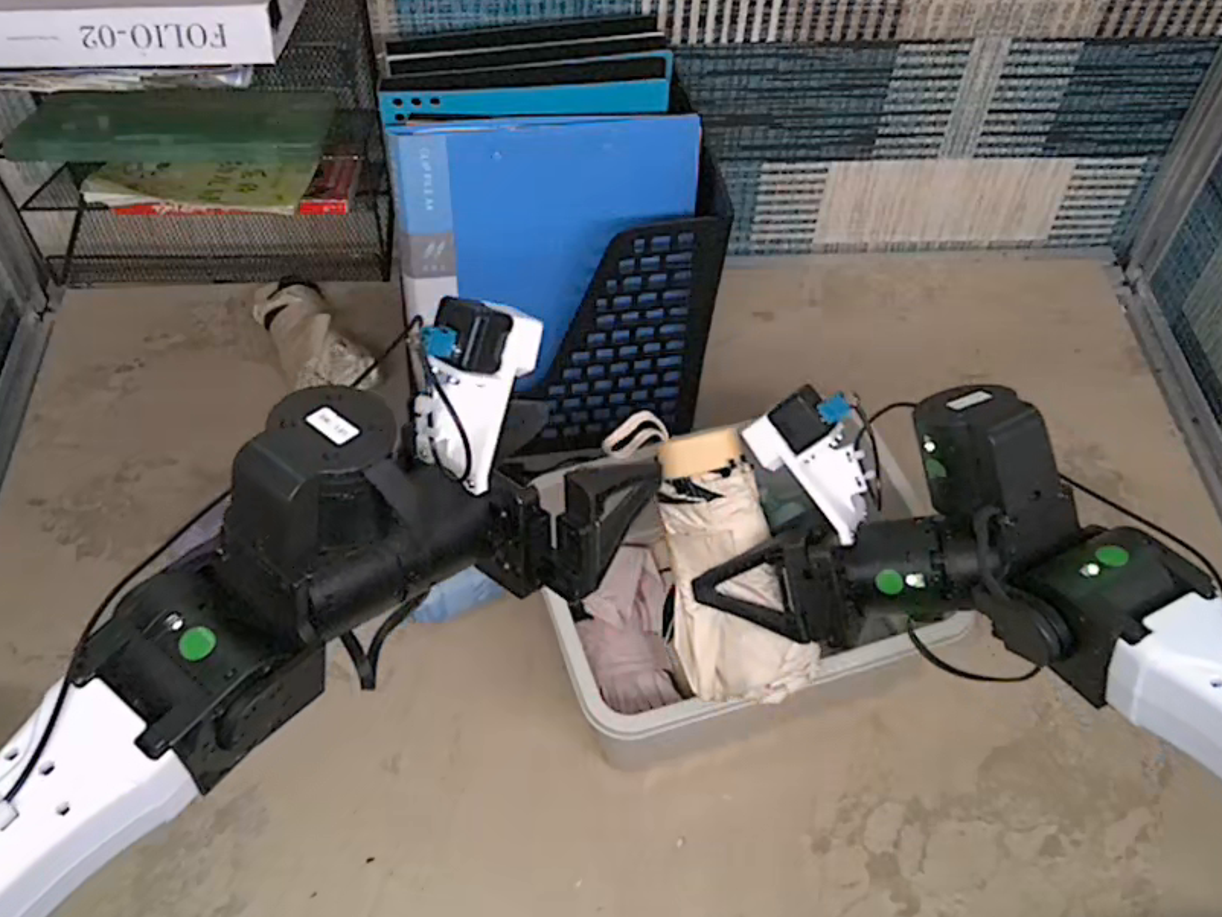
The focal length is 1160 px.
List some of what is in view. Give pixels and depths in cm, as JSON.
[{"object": "red and green book", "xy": [326, 188], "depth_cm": 103.9}, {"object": "black wire shelf rack", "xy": [278, 171], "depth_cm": 104.0}, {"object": "green book on shelf", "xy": [89, 128], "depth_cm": 99.4}, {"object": "teal file folder", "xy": [637, 83], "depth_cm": 96.3}, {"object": "white FOLIO-02 box", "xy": [212, 12], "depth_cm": 80.5}]
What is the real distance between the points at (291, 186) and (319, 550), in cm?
58.1
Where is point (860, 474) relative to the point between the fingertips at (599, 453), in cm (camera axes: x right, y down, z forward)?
15.8, 1.5, 3.0
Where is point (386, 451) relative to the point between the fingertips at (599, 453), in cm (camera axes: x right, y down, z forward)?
-9.9, -1.2, -17.1
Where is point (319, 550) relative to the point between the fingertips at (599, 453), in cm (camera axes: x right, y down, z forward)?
-13.0, 3.3, -15.6
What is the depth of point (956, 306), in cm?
121.2
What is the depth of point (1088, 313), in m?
1.217
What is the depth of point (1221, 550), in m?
1.015
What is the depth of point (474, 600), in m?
0.961
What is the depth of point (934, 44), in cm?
108.1
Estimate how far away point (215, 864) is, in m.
0.856
